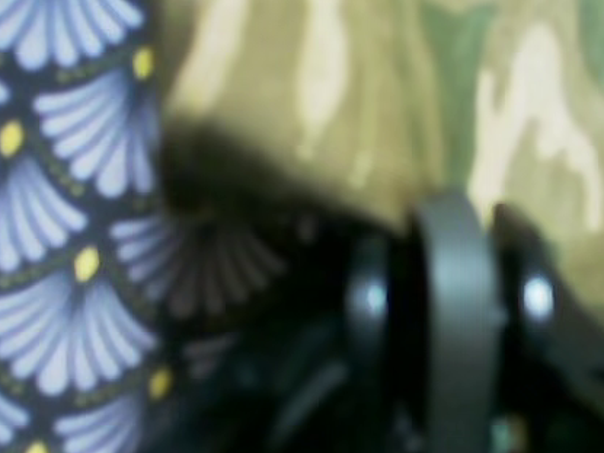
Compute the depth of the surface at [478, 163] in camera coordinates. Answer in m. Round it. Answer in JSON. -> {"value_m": 0.14}
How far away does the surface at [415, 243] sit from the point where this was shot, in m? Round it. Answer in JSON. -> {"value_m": 0.11}
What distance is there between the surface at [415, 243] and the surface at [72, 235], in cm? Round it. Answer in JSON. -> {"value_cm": 8}
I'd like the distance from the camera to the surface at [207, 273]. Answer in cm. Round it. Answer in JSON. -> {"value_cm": 16}
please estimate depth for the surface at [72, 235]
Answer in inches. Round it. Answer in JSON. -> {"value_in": 6}
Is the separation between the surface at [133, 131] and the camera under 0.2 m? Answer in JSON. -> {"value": true}
